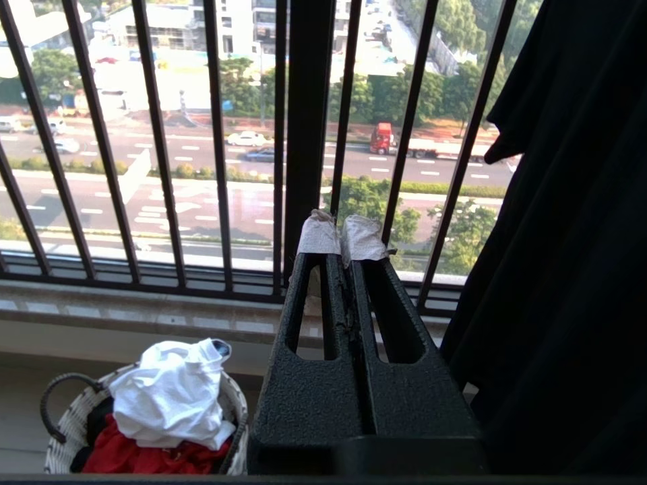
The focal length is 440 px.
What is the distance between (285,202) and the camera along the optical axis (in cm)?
101.4

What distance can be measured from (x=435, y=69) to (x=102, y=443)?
95.0 centimetres

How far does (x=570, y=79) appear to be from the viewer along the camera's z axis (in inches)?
18.08

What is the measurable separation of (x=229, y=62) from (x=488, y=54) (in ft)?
1.55

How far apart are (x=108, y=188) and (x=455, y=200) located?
774 mm

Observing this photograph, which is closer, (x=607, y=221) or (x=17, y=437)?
(x=607, y=221)

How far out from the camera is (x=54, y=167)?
0.95 metres

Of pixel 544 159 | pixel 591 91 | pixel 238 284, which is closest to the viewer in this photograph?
pixel 591 91

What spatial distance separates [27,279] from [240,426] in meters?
0.76

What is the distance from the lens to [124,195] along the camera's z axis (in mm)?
1021

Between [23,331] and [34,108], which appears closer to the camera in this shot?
[34,108]

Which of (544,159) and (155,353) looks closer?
(544,159)

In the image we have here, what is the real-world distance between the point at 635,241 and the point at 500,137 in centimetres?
22.5

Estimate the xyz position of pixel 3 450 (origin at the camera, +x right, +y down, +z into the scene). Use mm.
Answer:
(-835, 544, 1105)

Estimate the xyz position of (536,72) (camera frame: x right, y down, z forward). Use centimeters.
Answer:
(24.1, -19.5, 51.2)

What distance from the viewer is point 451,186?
37.88 inches

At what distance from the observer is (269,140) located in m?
0.93

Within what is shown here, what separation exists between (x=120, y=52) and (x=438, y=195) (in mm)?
712

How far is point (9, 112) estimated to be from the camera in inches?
35.18

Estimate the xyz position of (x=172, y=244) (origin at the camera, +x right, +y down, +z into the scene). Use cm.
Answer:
(-37.2, 0.1, 106.4)

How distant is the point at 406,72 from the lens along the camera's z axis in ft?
2.71

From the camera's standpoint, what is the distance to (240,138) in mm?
930

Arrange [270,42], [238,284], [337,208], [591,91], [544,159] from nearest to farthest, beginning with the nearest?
1. [591,91]
2. [544,159]
3. [270,42]
4. [337,208]
5. [238,284]
